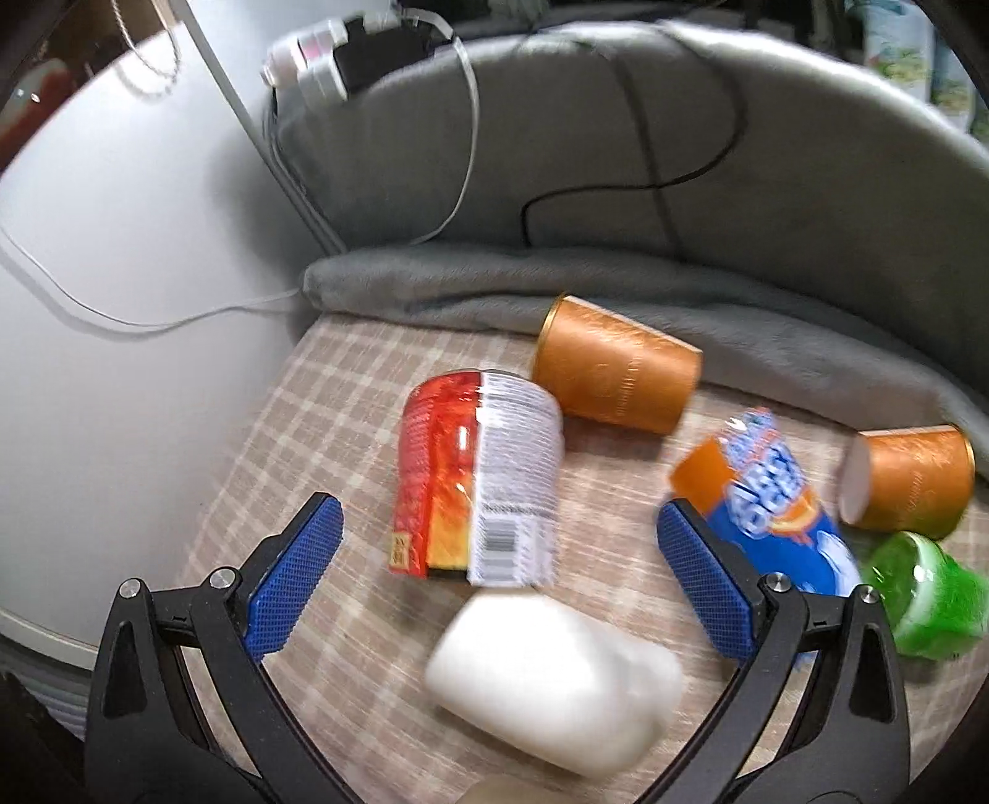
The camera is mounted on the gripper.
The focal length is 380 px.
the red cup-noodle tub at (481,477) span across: 0.072 m.
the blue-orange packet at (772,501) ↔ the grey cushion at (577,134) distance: 0.212 m.
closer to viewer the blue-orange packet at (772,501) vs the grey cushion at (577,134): The blue-orange packet.
